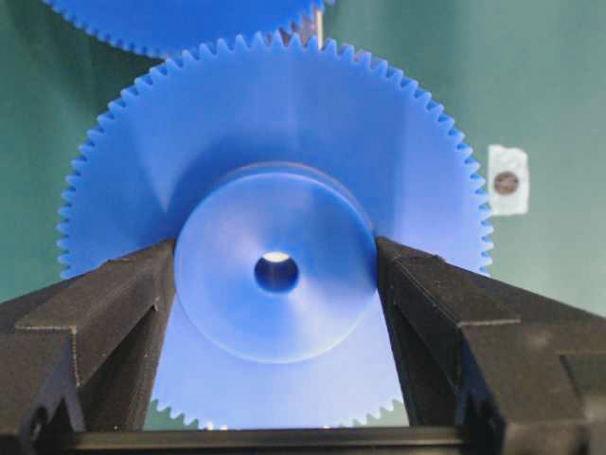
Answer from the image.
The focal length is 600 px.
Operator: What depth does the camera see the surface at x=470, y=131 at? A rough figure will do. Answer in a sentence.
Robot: The picture puts the surface at x=470, y=131 at a depth of 27 cm.
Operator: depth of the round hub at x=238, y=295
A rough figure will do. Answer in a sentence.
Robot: The range from the camera to the round hub at x=238, y=295 is 16 cm.
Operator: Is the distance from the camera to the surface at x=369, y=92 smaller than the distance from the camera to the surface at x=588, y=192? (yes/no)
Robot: yes
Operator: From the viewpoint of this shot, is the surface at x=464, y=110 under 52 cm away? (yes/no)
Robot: yes
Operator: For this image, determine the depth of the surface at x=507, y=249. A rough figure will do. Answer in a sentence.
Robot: Measured from the camera, the surface at x=507, y=249 is 28 cm away.
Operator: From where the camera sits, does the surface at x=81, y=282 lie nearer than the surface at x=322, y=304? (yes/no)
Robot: yes
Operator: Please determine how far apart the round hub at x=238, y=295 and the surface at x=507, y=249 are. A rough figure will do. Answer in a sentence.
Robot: The vector from the round hub at x=238, y=295 to the surface at x=507, y=249 has a length of 17 cm.
